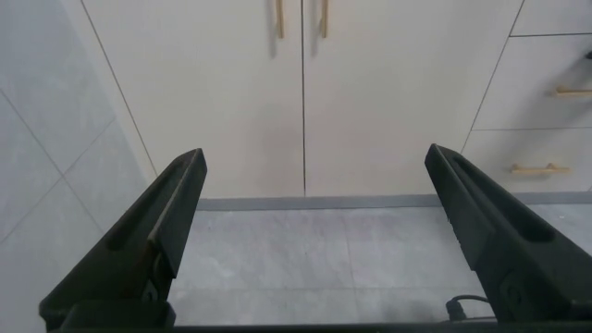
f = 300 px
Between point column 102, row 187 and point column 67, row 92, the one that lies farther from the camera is point column 102, row 187.
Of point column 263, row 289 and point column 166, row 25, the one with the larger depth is point column 263, row 289.
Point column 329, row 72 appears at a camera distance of sixty-six centimetres.
